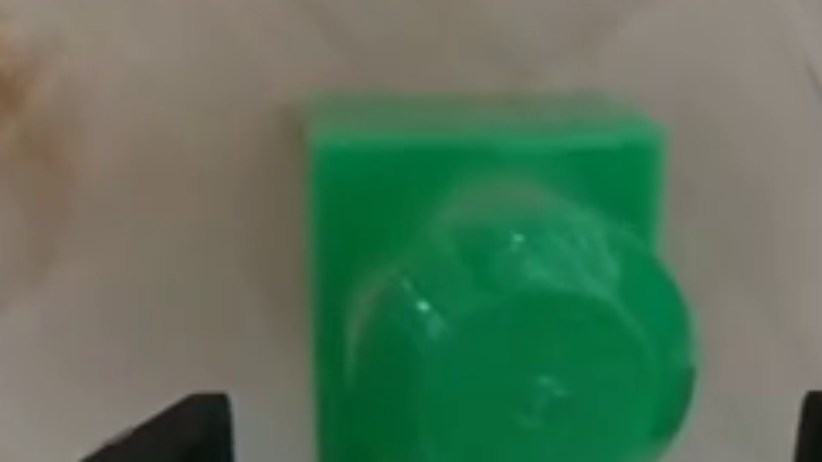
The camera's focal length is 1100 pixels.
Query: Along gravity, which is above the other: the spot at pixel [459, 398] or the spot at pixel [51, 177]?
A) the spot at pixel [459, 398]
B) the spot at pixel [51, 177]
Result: A) the spot at pixel [459, 398]
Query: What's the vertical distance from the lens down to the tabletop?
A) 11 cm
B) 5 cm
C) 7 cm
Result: A) 11 cm
